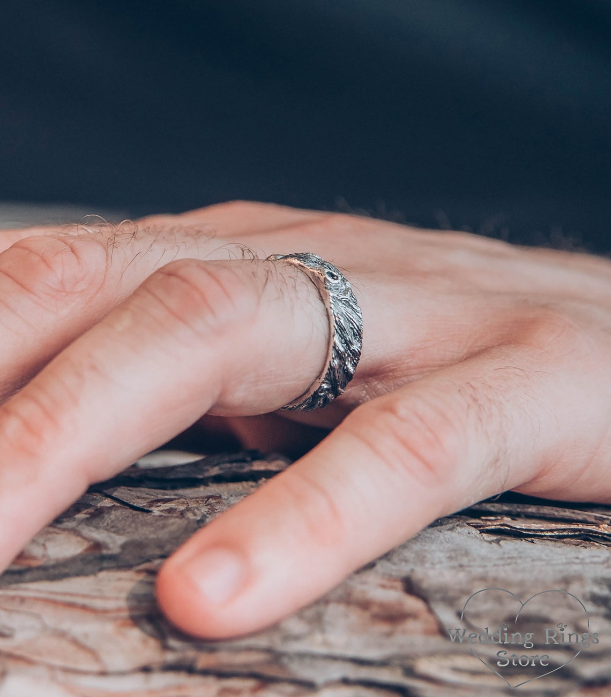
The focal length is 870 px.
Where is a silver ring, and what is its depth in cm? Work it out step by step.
Location: (338, 331)
Endpoints: (327, 261), (333, 399)
Apparent span = √((333 - 327)² + (399 - 261)²) = 138 px
Physical span ≈ 2.0 cm
Depth = focal length · physical span / apparent span = 870 · 2.0 / 138 = 12.6 cm
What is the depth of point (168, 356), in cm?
10.7
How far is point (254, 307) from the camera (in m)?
0.12
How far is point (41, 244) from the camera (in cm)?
13.6
